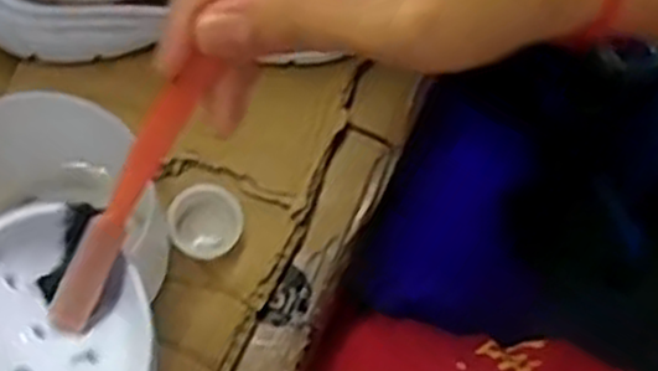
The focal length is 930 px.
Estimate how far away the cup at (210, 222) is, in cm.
45.7
